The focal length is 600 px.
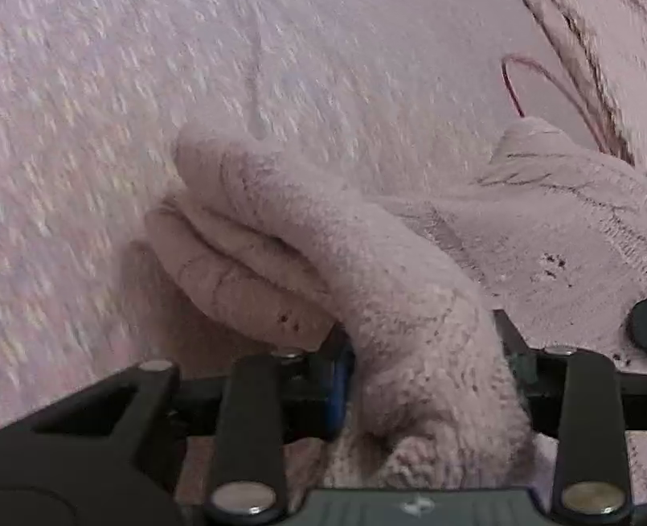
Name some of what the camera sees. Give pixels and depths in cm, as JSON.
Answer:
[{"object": "pink bedspread", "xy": [9, 7], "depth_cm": 26.7}]

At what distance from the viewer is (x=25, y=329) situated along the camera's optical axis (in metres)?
0.21

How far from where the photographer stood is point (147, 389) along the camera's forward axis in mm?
91

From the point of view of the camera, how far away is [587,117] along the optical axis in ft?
2.67

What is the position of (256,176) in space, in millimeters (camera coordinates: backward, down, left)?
(-167, -24, 19)

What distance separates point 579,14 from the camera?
0.99 meters

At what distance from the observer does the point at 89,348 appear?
0.730ft

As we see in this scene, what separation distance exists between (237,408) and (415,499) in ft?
0.11

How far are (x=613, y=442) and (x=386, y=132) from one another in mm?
393

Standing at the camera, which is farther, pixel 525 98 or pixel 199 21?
pixel 525 98

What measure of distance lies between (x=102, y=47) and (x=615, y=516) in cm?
32.2

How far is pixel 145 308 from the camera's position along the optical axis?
24.7 cm

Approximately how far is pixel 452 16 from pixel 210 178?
606 mm

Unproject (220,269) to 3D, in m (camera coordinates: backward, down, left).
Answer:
(-0.195, 0.002, 0.034)

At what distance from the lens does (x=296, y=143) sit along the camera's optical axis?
0.37 metres

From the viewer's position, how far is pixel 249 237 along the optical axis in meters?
0.18

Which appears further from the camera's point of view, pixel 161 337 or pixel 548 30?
pixel 548 30

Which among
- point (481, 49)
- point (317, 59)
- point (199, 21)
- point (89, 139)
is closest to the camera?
point (89, 139)
